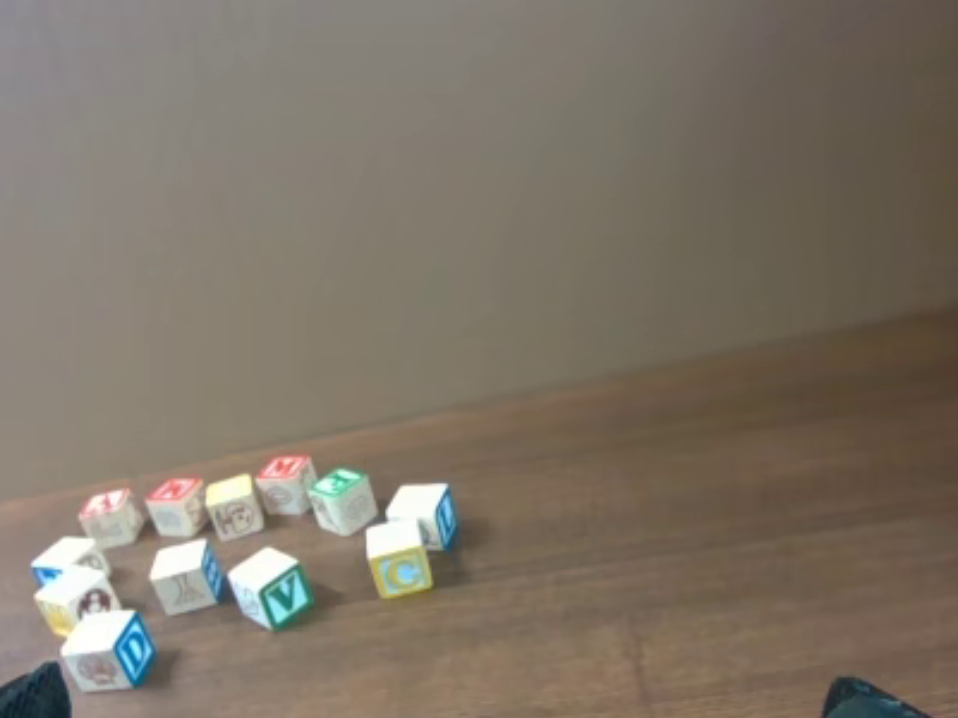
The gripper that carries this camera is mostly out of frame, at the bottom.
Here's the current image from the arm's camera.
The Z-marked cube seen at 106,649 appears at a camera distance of 39.4 centimetres.
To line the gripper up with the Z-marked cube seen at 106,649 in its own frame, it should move 17.3 centimetres left and 19.5 centimetres down.
